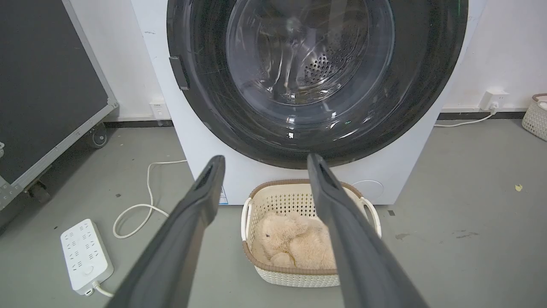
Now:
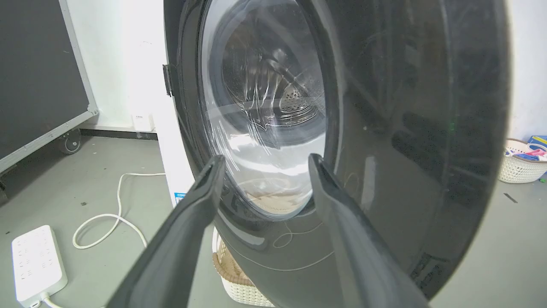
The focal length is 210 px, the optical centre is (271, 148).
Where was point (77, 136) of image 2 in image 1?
[102, 130]
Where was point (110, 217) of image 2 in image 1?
[143, 206]
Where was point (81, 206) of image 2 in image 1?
[116, 198]
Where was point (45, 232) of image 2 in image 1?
[87, 225]
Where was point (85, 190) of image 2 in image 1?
[118, 182]
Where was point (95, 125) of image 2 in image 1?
[118, 118]
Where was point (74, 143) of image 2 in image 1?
[101, 138]
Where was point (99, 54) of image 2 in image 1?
[108, 46]
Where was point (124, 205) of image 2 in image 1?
[155, 194]
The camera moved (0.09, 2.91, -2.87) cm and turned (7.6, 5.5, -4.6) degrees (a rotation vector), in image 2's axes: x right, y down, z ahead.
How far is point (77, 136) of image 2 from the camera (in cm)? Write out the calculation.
Same point in image 1: (102, 130)
Lens distortion: too large to triangulate
Depth ≈ 101.8 cm
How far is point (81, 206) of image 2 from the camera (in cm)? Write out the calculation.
Same point in image 1: (116, 198)
Lens distortion: too large to triangulate
Depth ≈ 72.8 cm
